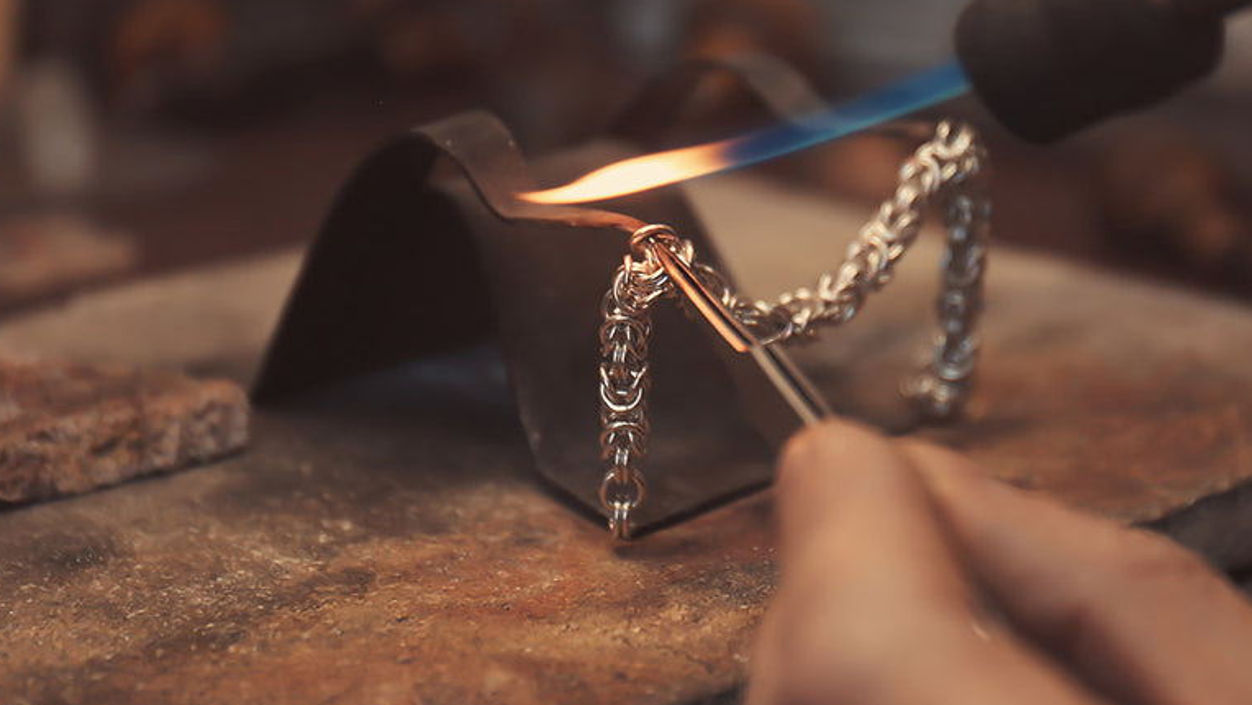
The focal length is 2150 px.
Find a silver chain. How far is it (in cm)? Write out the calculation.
Location: (807, 307)
Opposite edges: (603, 399), (987, 218)
Size in the image = √((987 − 603)² + (399 − 218)²) = 425 px
Real size ≈ 5.0 cm
Distance = focal length × real size / size in the image = 2150 × 5.0 / 425 = 25.3 cm
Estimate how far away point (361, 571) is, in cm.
23.5
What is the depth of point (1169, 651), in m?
0.184
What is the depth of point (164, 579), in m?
0.235
